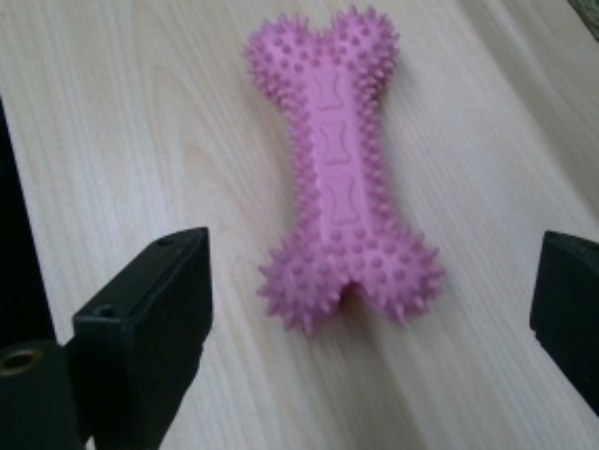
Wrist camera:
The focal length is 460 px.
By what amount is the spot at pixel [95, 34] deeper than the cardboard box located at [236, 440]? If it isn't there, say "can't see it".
can't see it
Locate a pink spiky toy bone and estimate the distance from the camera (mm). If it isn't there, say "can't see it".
[341, 167], 151 mm
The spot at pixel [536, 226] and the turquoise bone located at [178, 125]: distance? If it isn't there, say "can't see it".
can't see it
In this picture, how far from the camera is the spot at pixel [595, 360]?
That's 76 mm.
